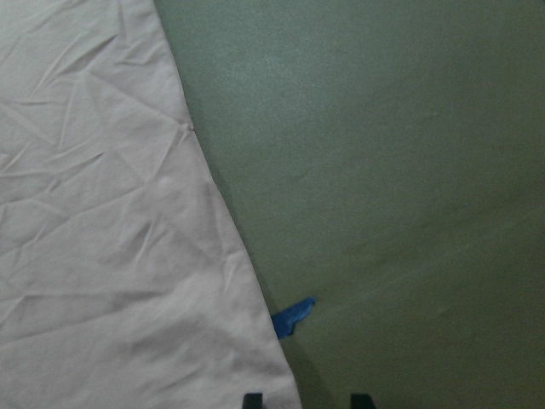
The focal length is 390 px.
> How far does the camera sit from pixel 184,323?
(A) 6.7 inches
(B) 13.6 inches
(A)
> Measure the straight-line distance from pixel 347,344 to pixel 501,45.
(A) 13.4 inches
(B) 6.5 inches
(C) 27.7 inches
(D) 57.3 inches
(B)
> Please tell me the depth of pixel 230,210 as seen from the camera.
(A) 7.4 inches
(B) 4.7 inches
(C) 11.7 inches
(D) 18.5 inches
(A)
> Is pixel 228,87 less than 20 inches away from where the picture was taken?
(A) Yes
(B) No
(A)
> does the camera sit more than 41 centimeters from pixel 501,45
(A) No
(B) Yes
(A)
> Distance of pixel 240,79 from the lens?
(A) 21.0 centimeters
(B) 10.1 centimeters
(A)
